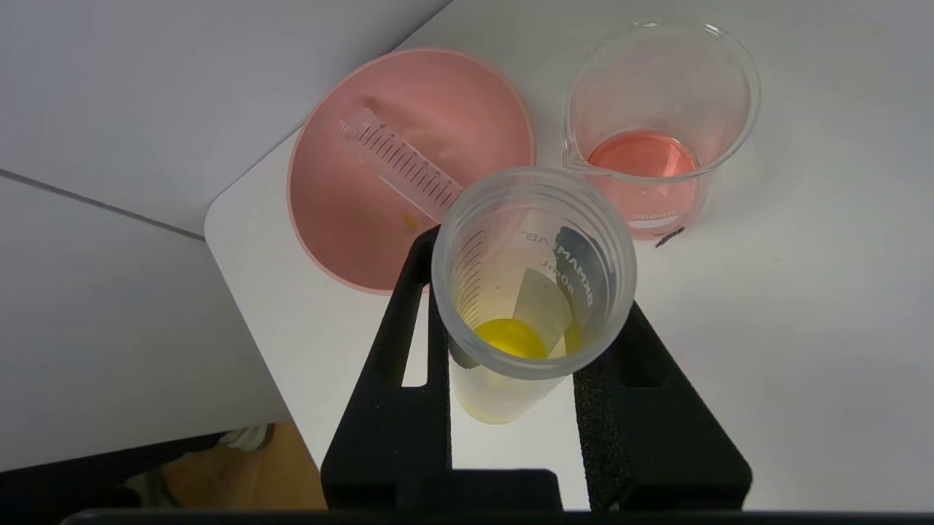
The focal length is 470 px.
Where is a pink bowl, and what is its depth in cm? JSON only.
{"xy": [435, 93], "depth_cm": 30.7}
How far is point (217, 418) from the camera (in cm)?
80.2
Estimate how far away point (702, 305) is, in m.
0.281
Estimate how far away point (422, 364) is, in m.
0.320
